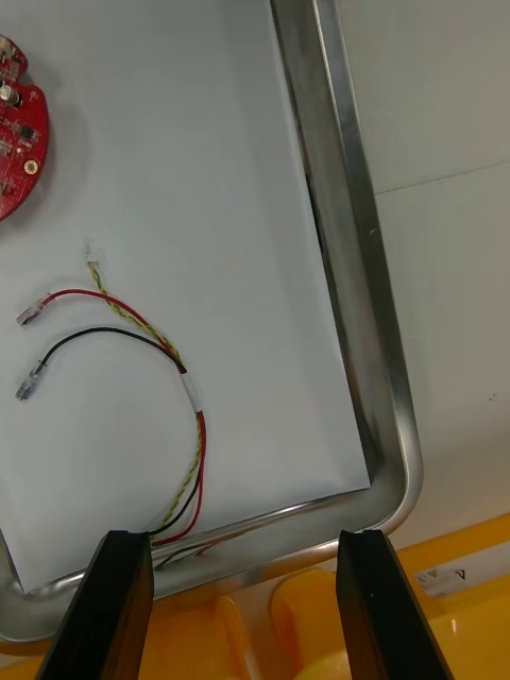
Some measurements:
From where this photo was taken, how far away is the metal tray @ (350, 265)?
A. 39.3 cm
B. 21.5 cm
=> B
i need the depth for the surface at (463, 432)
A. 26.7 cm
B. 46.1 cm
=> A
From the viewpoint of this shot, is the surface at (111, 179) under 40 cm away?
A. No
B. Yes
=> B
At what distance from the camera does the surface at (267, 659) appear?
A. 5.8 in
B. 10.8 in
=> B
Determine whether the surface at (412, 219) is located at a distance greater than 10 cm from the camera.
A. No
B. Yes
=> B
